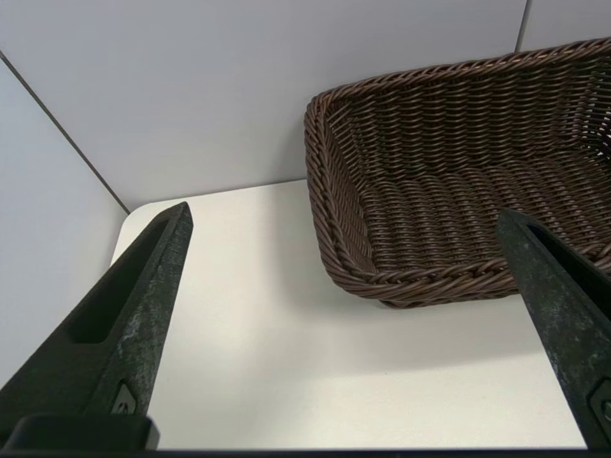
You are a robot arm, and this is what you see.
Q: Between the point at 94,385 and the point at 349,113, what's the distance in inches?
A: 12.6 in
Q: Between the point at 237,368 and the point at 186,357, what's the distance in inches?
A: 1.8 in
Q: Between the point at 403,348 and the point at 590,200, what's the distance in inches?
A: 8.3 in
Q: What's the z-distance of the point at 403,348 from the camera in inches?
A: 12.3 in
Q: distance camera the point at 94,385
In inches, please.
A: 2.5 in
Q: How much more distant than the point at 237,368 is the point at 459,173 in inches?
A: 2.6 in
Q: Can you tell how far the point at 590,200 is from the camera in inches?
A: 13.7 in
